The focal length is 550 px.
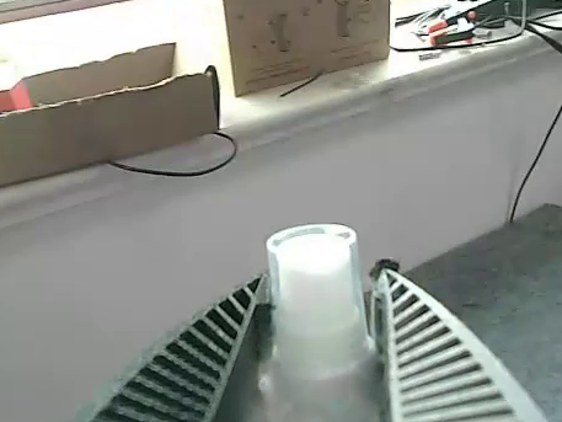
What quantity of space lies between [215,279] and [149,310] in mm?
69

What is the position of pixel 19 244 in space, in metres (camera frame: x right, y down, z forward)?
(-0.208, 0.026, 0.446)

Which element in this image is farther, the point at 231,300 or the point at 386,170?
the point at 386,170

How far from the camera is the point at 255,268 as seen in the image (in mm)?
573

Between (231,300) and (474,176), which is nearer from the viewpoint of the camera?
(231,300)

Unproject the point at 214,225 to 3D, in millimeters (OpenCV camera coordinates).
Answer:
(-63, 14, 530)

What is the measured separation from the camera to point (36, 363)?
1.608 feet

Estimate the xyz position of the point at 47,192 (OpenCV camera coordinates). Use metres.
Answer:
(-0.169, -0.013, 0.407)

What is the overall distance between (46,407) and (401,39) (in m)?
0.533

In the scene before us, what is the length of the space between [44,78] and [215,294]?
25.3 centimetres

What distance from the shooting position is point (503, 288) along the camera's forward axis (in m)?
0.637

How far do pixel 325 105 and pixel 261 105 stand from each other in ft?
0.193

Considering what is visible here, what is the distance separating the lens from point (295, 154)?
1.782 feet

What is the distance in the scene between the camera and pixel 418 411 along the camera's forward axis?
89 millimetres

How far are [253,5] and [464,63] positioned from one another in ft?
0.752

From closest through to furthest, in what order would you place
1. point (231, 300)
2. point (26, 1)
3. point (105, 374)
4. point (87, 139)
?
point (231, 300), point (87, 139), point (105, 374), point (26, 1)

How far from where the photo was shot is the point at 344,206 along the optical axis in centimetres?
60.0

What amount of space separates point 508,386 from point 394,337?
2.3 centimetres

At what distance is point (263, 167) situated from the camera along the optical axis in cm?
53.2

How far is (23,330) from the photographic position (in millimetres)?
474

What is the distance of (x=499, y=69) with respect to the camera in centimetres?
63.1

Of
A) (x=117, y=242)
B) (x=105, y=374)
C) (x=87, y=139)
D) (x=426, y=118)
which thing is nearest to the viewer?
(x=87, y=139)

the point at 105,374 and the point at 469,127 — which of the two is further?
the point at 469,127
